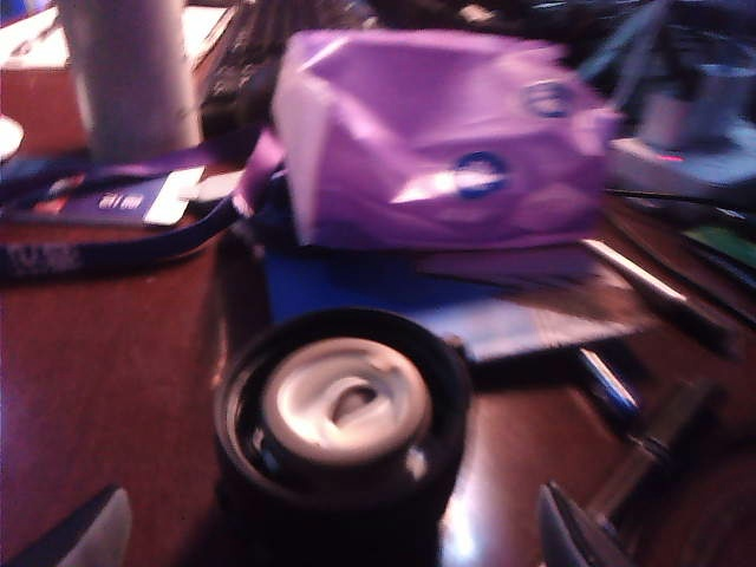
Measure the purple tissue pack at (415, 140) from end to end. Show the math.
Actual span ≈ 13.9 cm
Endpoints: (282, 140), (608, 140)
Span in pixels = 608 - 282 = 326 px
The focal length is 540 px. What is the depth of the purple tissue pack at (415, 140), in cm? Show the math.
Depth = focal length * actual span / span in pixels = 540 * 13.9 / 326 = 23.0 cm
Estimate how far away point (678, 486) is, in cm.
16.8
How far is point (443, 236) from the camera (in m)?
0.22
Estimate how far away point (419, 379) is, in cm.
13.9
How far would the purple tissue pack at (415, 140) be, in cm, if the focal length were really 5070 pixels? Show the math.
Depth = focal length * actual span / span in pixels = 5070 * 13.9 / 326 = 216.2 cm
